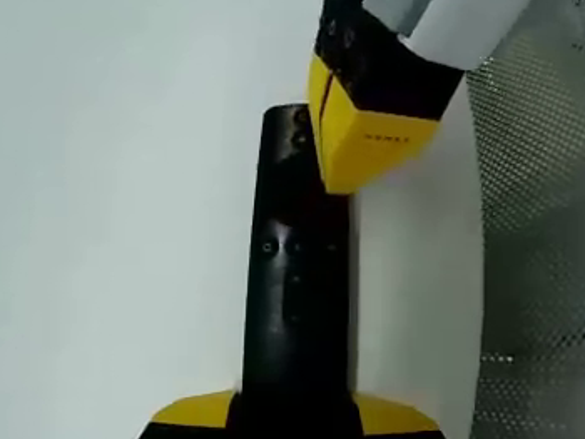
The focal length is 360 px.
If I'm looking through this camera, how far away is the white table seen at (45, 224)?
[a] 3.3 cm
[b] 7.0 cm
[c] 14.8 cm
c
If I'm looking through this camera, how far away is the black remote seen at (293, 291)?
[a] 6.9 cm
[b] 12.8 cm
b
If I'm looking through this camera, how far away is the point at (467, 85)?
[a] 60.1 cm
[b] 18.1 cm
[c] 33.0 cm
b
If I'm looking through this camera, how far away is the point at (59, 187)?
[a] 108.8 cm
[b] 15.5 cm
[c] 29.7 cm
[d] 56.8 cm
b
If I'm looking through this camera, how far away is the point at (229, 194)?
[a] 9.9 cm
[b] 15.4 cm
b
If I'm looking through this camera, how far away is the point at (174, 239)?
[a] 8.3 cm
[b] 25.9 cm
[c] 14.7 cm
c
